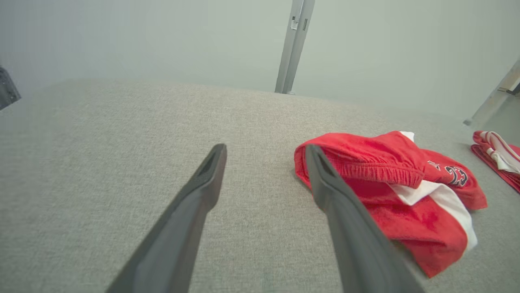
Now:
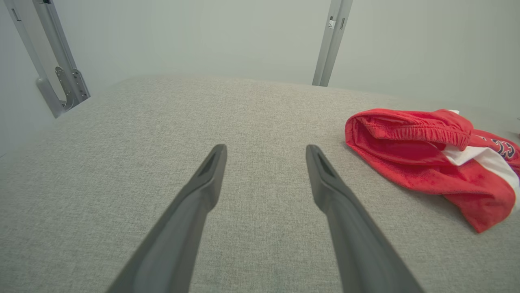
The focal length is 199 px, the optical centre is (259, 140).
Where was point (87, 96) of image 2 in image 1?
[17, 97]
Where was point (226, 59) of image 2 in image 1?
[181, 57]
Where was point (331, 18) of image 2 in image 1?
[293, 19]
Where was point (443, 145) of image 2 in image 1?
[395, 183]
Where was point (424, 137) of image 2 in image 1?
[374, 178]
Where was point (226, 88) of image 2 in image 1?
[168, 100]
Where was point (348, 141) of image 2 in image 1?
[298, 172]
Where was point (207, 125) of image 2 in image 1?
[132, 155]
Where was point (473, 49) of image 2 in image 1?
[429, 54]
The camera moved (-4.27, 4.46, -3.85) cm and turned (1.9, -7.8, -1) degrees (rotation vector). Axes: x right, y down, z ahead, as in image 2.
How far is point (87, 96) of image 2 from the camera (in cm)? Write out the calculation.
Match in image 1: (17, 97)
Lens distortion: too large to triangulate
Depth: about 82.7 cm
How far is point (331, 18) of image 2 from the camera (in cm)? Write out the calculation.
Match in image 1: (293, 19)
Lens distortion: small
Corrected for the turn = (293, 19) rotated by (-1.9, 7.8, 1) degrees = (323, 25)
Parallax in x = 323 - 331 = -8 px, too small to triangulate
Depth: about 66.0 cm
